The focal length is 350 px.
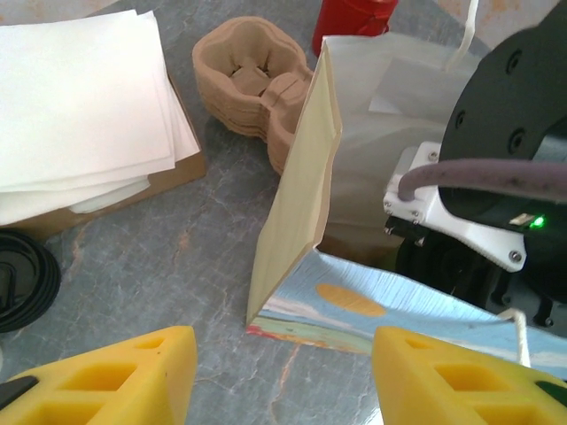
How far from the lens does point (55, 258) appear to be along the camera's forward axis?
0.37 meters

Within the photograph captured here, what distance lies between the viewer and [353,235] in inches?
14.54

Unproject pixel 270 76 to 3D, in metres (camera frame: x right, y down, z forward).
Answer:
(-0.010, -0.160, 0.408)

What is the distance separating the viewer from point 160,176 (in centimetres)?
37.1

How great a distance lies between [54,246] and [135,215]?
0.09 metres

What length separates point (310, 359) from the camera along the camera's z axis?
1.200 feet

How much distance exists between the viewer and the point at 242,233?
40.3 centimetres

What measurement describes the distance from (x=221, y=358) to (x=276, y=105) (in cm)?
26.4

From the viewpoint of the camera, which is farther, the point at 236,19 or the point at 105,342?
the point at 236,19

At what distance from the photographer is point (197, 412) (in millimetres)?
337

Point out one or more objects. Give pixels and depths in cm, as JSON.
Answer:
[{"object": "black lid", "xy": [22, 279], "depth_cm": 32.3}, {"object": "red cup", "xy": [354, 18], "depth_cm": 41.9}]

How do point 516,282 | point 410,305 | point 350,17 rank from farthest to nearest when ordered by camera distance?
point 350,17, point 516,282, point 410,305

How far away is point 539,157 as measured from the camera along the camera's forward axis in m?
0.09

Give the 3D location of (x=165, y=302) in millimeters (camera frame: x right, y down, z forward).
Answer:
(-120, 94, 367)

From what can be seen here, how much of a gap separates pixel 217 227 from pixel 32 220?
0.593 ft

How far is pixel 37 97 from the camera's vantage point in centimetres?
36.0

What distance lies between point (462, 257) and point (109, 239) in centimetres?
34.4

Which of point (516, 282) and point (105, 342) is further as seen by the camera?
point (105, 342)
